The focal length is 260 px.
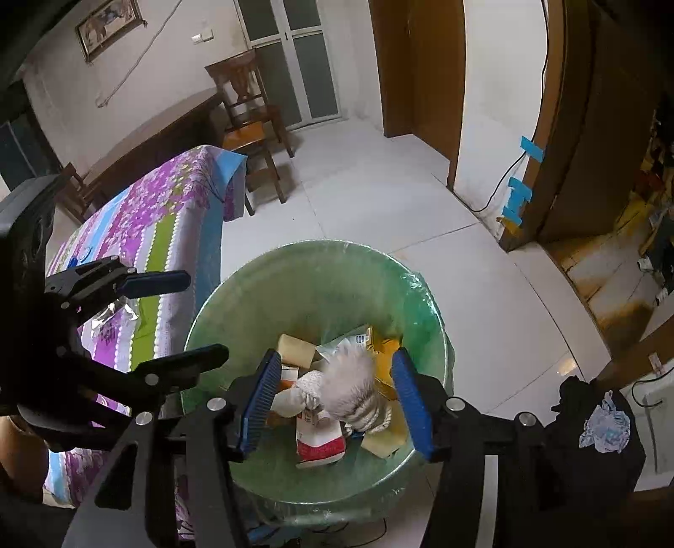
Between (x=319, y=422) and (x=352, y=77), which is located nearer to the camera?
(x=319, y=422)

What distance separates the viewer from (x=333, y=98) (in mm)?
2062

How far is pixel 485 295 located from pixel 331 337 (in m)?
0.92

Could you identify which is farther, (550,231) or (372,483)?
(550,231)

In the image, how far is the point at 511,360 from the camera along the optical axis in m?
0.83

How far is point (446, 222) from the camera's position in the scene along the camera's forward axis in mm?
1266

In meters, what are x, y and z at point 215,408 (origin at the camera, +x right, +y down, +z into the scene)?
(-0.040, 0.040, 0.071)

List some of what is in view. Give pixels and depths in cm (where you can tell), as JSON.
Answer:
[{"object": "brown wooden chair", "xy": [254, 127], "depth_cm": 132.7}, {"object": "pale yellow sponge block", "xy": [295, 348], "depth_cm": 31.9}, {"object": "rolled cream-white knitted cloth", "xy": [356, 390]}, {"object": "white tiled floor", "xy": [379, 198], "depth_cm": 143.8}]

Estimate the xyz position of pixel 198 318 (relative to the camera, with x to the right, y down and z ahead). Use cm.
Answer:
(-14.6, 3.3, 24.4)

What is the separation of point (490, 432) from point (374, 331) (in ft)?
0.89

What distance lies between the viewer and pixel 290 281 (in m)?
0.30

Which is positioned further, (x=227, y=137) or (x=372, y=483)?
(x=227, y=137)

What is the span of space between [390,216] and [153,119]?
1.87m

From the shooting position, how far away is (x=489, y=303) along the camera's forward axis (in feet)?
3.23

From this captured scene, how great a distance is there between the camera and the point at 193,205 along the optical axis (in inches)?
15.32

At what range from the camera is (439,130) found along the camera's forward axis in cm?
150.2

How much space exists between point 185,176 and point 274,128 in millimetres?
1638

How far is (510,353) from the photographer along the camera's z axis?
2.788 ft
